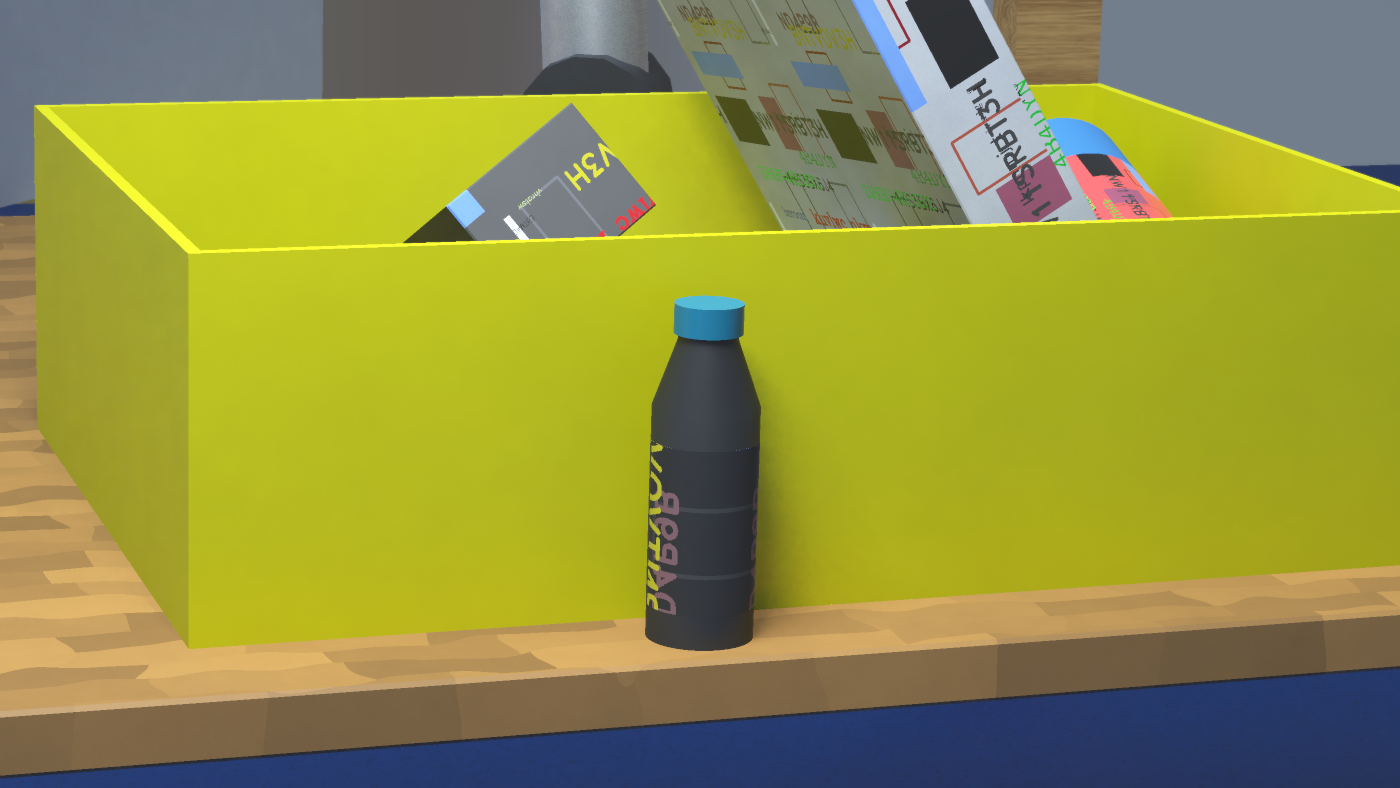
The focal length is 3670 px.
sensor-to-bottle at (703,484) distance: 1.55m.
depth reading for the point at (1093,334): 1.65m.
the point at (669,595) z-depth: 1.57m.
the point at (272,630) depth value: 1.56m.
measured depth of the point at (329,363): 1.54m.
the point at (943,497) depth (from camera): 1.65m.
the point at (102,502) z-depth: 1.73m.
